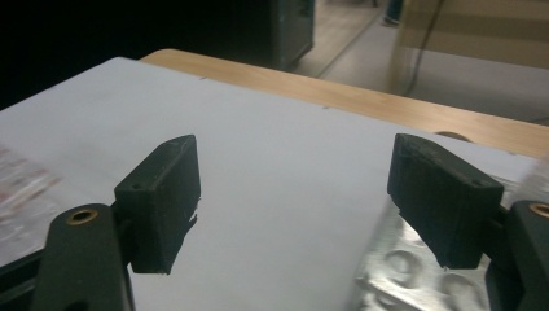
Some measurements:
Pixel (222, 255) or the perforated metal rack located at (395, 272), which one's closer?
Answer:
the perforated metal rack located at (395, 272)
Distance between the perforated metal rack located at (395, 272) and pixel (289, 226) please
No need to be exact.
Answer:
11 cm
Quick one: pixel (121, 61) or pixel (363, 227), which is farther out from the camera?
Answer:
pixel (121, 61)
What distance separates pixel (176, 26) from the camera? No need to be exact.
Answer:
131 cm
Assess if pixel (289, 226) is at a larger distance from the camera than pixel (123, 17).
Answer:
no
